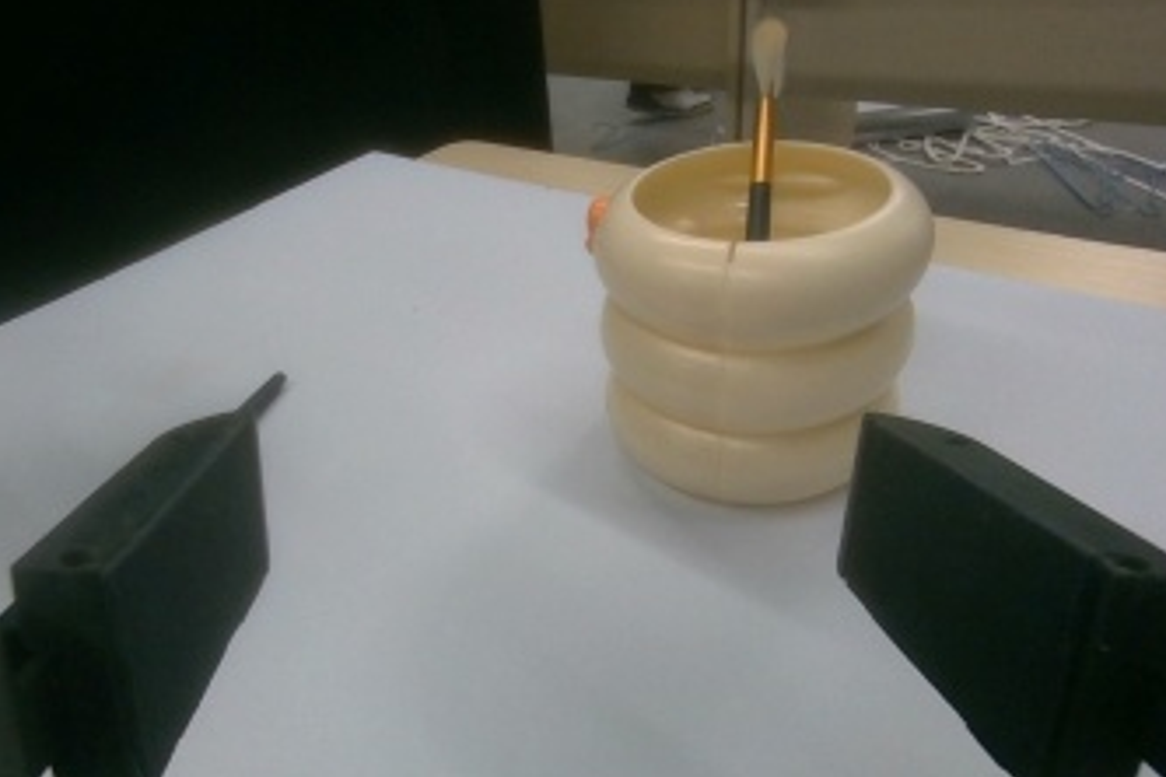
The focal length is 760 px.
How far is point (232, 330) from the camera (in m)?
0.428
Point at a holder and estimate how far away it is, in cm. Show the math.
Location: (758, 323)
Edge pixels: (604, 323), (912, 323)
Size in pixels = 912 − 604 = 308 px
Actual size ≈ 9.5 cm
Distance = focal length × actual size / size in pixels = 760 × 9.5 / 308 = 23.4 cm
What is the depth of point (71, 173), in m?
0.971
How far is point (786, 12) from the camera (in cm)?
151.3
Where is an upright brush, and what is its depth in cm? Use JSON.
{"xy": [761, 127], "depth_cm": 26.4}
